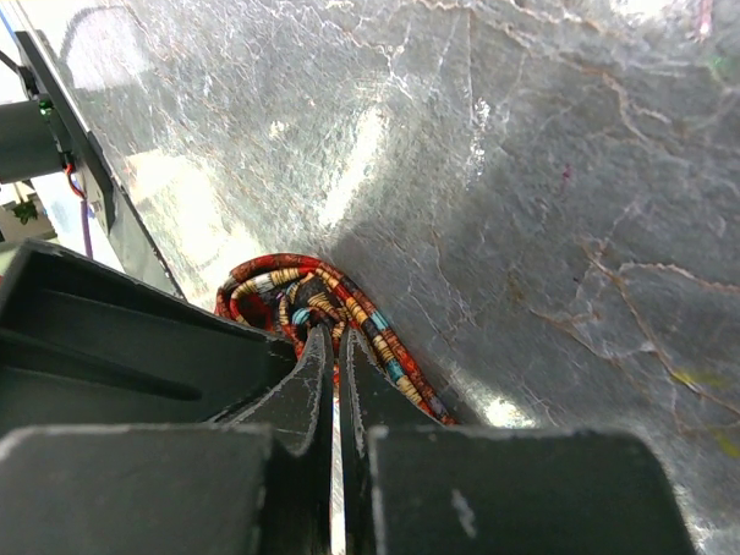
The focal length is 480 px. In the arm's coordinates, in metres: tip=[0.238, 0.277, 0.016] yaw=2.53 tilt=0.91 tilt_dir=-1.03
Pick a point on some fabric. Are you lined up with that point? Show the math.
Fabric: at (284, 294)
Going straight down, the gripper lands at: (364, 327)
Gap right in the image ≈ -0.026 m
Gap up in the image ≈ 0.006 m
Image right, in the arm's axes = (cos(yaw), sin(yaw)) = (cos(2.53), sin(2.53)) = (-0.819, 0.574)
Image up, in the arm's axes = (-sin(yaw), cos(yaw)) = (-0.574, -0.819)
Move = gap right × image right + gap up × image up = -0.026 × (-0.819, 0.574) + 0.006 × (-0.574, -0.819) = (0.018, -0.020) m
Goal = tip + move = (0.238, 0.277) + (0.018, -0.020) = (0.256, 0.257) m
Distance to move = √(0.018² + (-0.020)²) = 0.027 m
Lined up (within 0.02 m)? 0.027 ≥ 0.02, so no
